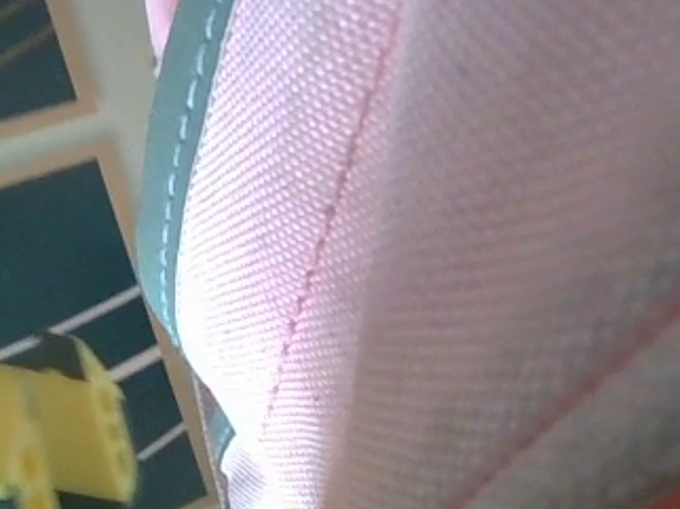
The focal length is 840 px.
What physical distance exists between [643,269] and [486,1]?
0.023 metres

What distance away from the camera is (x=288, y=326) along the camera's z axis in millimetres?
94

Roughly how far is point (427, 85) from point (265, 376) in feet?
0.147

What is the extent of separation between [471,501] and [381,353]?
0.053 ft

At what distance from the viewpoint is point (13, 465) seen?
8.62 inches

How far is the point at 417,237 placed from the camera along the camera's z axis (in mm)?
68

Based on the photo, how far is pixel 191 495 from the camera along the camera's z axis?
27.86 inches

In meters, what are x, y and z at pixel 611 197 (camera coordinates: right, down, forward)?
(0.017, -0.004, 0.053)

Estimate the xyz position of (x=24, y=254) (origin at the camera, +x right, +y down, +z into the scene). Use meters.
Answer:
(-0.231, 0.000, 0.609)

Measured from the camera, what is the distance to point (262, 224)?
94mm

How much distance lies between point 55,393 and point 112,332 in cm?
37.4

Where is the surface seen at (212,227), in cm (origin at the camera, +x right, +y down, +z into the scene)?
(-1.5, -0.3, 10.0)

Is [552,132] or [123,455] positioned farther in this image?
[123,455]

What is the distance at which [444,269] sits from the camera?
0.065m

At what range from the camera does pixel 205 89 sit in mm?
96

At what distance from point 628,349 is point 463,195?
18mm

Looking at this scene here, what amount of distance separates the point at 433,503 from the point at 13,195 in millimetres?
590

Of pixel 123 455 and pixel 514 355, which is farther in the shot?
pixel 123 455

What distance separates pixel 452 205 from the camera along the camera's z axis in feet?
0.212

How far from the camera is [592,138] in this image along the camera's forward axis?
5.4 centimetres
